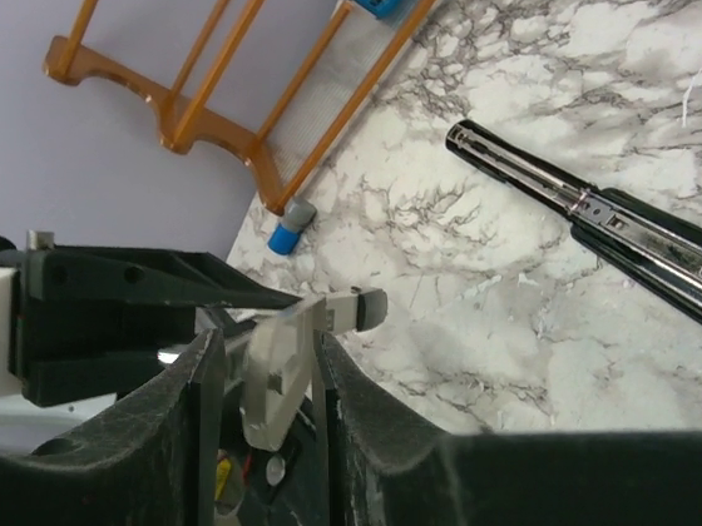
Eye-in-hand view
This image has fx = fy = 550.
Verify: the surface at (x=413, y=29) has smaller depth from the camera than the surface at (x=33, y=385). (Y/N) N.
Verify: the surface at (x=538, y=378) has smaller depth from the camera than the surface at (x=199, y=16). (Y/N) Y.
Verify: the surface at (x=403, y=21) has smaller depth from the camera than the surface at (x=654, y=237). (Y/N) N.
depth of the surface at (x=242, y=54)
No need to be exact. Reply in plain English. Roughly 72 cm from the viewpoint.
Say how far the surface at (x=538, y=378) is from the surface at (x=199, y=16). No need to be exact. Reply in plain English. I'd say 61 cm.
